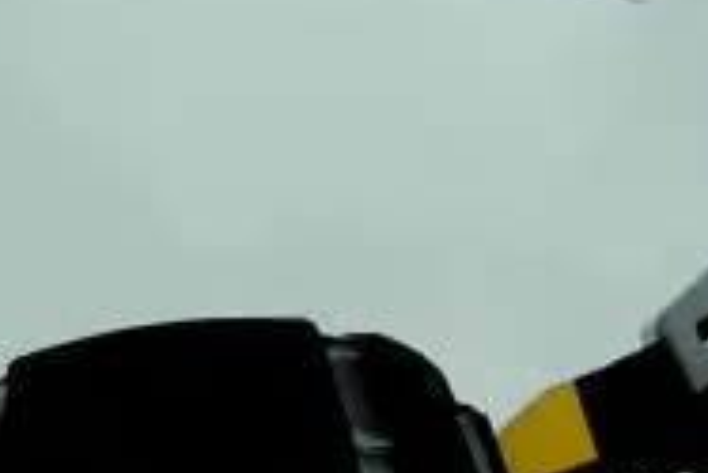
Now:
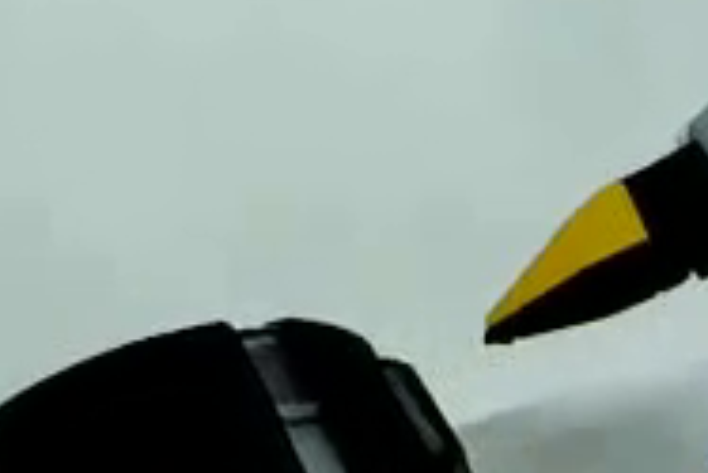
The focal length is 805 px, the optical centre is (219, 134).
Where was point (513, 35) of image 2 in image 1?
[607, 100]
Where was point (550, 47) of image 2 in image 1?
[641, 121]
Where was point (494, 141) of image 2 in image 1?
[570, 201]
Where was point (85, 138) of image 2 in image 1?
[162, 91]
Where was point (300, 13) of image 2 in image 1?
[404, 23]
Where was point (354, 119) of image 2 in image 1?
[437, 142]
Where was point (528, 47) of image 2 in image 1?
[619, 115]
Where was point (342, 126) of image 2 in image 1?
[425, 147]
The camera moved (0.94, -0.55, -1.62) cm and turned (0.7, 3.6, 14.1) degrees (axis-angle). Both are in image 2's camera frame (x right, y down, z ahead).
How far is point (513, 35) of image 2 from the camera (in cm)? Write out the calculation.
In image 1: (607, 100)
Lens distortion: too large to triangulate
Estimated depth ≈ 42.0 cm
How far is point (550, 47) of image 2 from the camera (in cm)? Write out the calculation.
In image 1: (641, 121)
Lens distortion: too large to triangulate
Estimated depth ≈ 41.9 cm
